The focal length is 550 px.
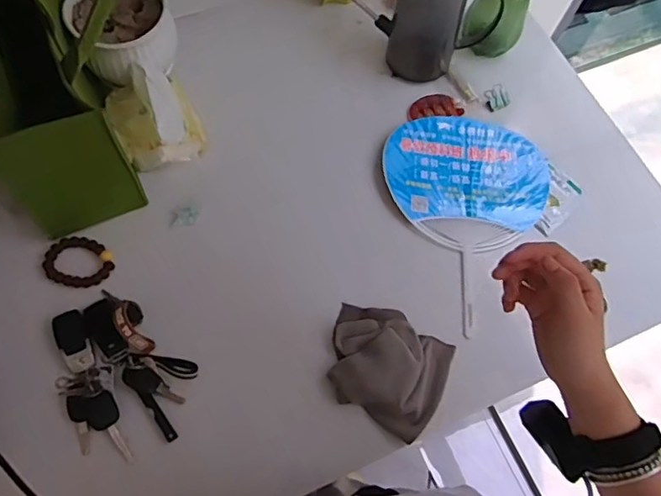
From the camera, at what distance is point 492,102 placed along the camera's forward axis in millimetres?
807

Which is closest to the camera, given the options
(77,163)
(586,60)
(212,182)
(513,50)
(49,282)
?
(77,163)

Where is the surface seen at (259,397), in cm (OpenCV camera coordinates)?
(-8.7, 18.3, 66.9)

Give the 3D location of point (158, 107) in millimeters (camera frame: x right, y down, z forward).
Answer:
(-217, -177, 682)

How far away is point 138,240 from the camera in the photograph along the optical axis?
0.689m

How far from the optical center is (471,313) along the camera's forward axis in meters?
0.692

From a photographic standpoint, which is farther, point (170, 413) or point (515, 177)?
point (515, 177)

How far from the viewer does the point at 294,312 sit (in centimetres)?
69.7

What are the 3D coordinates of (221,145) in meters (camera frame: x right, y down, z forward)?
(-0.149, -0.141, 0.744)

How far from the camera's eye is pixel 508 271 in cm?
44.5

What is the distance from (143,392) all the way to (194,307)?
12.1cm

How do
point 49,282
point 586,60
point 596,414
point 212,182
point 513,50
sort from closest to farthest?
point 596,414
point 49,282
point 212,182
point 513,50
point 586,60

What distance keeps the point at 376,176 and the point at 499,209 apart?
6.73 inches

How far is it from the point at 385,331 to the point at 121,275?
0.331 m

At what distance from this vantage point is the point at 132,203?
679 mm

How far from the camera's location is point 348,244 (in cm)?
70.8

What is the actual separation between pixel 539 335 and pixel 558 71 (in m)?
0.505

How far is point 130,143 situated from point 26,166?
17.6 centimetres

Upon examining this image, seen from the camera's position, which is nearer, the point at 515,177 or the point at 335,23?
the point at 515,177

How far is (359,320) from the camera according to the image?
66.3 centimetres

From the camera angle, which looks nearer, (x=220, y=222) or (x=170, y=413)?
(x=170, y=413)

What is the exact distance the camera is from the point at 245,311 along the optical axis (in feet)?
2.286

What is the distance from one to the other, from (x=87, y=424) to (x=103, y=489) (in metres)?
0.071
